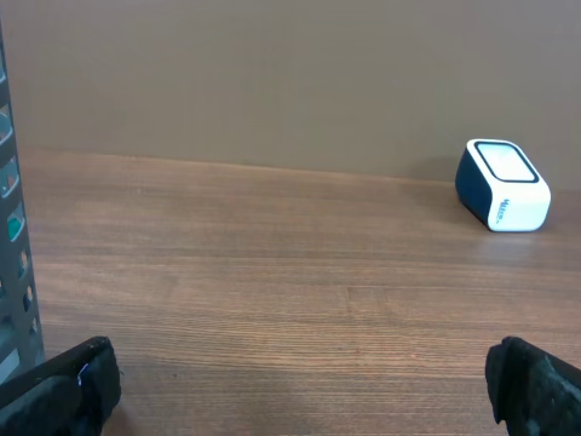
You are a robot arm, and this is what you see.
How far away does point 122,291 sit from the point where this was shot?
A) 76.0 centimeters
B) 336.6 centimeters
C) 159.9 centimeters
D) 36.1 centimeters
D
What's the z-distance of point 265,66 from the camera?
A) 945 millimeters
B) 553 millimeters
B
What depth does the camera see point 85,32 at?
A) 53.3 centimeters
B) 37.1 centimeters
A
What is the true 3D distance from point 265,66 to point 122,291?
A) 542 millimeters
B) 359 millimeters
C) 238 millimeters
B
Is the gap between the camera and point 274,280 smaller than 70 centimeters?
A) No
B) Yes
B
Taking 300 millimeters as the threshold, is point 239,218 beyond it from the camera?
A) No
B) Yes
B
